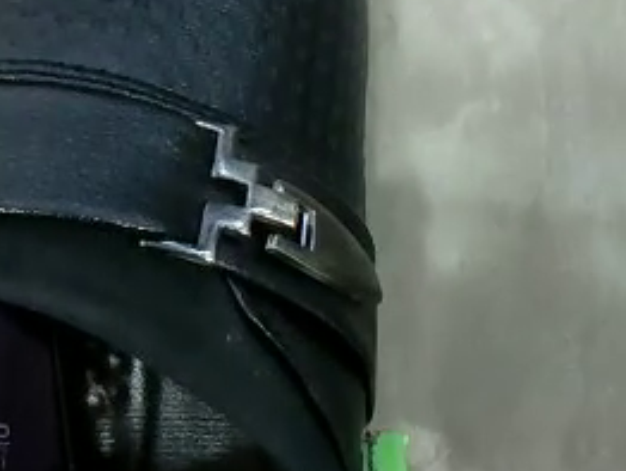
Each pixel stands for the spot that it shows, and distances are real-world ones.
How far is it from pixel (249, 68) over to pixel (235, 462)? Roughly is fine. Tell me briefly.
I get 0.06 m.
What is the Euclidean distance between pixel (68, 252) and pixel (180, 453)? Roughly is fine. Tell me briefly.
My estimate is 0.05 m.
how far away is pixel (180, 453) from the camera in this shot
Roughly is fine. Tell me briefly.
0.14 m from the camera.
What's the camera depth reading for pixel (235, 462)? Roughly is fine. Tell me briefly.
Roughly 0.14 m from the viewpoint.
